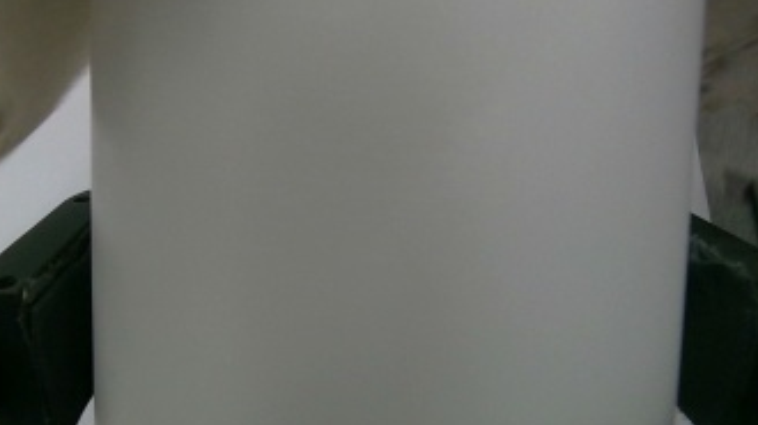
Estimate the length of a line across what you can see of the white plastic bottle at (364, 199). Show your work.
Actual span: about 8.0 cm
Edges: (93, 199), (690, 199)
Span in pixels = 690 - 93 = 597 px
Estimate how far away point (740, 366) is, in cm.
6.9
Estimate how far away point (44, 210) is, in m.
0.196
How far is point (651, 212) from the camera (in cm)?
6.1
